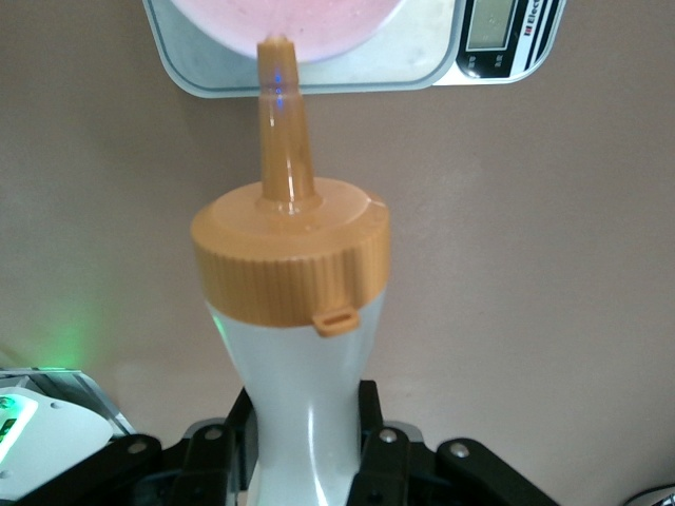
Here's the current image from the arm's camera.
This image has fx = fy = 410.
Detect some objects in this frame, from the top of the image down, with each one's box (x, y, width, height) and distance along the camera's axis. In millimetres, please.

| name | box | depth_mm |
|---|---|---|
| pink bowl | [172, 0, 231, 61] | 116 |
| digital kitchen scale | [143, 0, 423, 98] | 197 |

